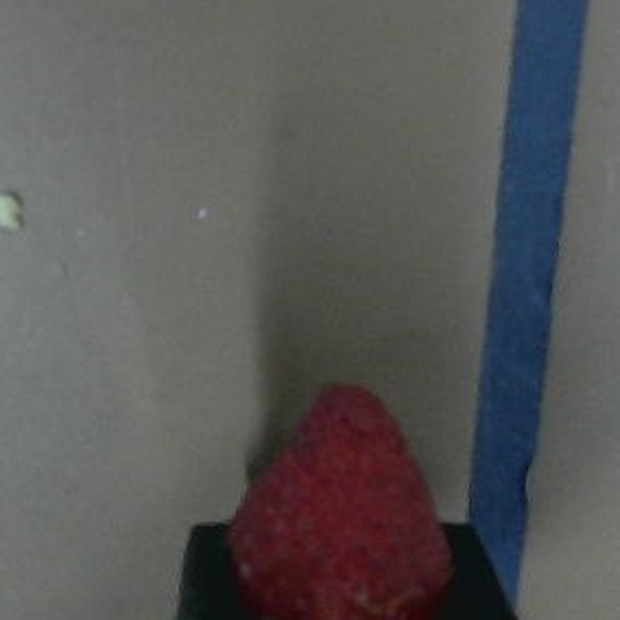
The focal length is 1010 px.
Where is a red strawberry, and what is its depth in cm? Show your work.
Location: (343, 559)
Edge pixels: (235, 560), (436, 520)
Apparent size = √((436 − 235)² + (560 − 520)²) = 205 px
Real size ≈ 2.8 cm
Depth = focal length × real size ÷ apparent size = 1010 × 2.8 ÷ 205 = 13.8 cm
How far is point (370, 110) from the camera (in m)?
0.140
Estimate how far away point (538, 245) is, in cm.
14.7
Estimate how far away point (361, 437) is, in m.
0.141
